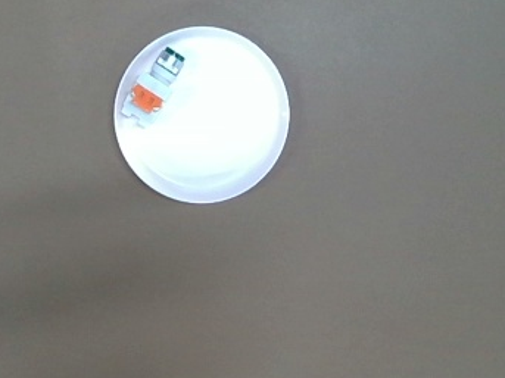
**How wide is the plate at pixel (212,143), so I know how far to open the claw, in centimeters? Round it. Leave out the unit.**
18

